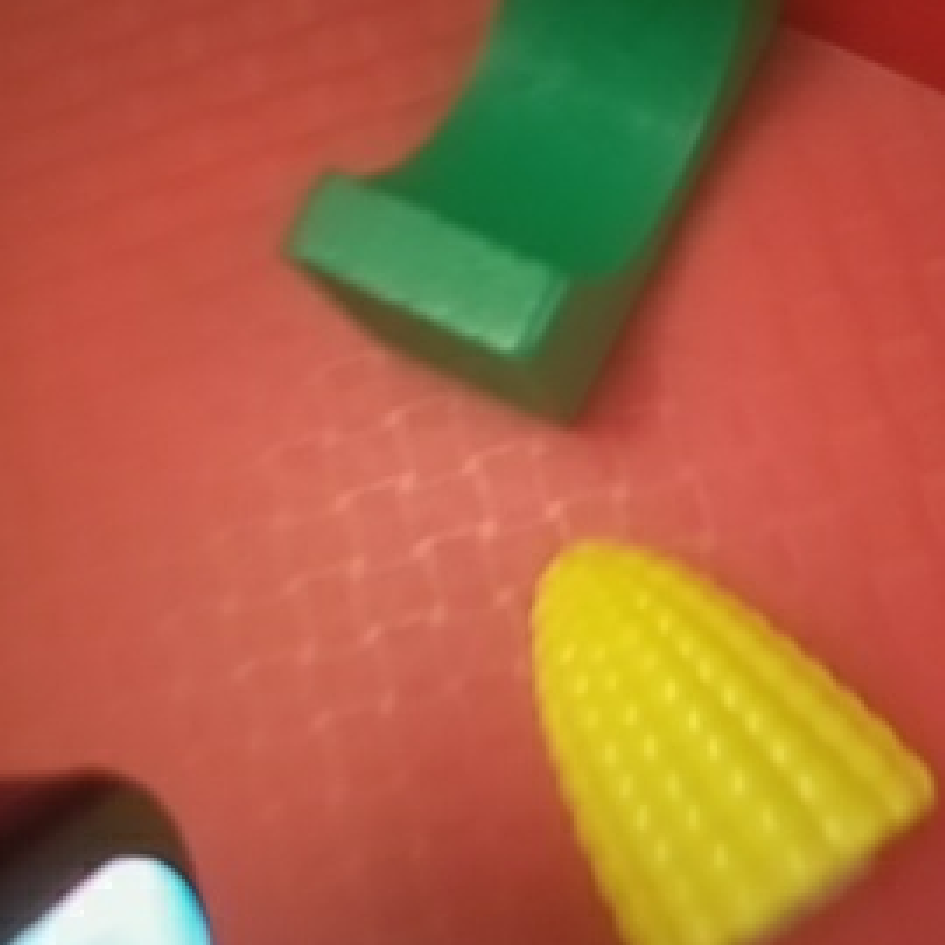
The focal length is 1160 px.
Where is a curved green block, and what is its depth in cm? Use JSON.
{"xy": [561, 99], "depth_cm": 13.7}
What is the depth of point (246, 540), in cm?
14.2
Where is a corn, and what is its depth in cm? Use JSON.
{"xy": [708, 754], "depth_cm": 10.5}
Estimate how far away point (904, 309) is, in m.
0.140
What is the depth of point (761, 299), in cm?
14.2
